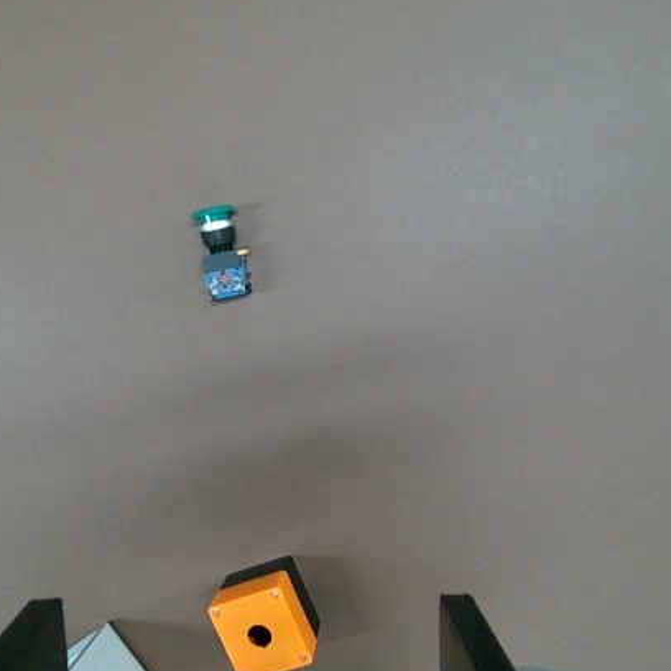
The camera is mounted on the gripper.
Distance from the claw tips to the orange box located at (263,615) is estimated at forty-two centimetres.
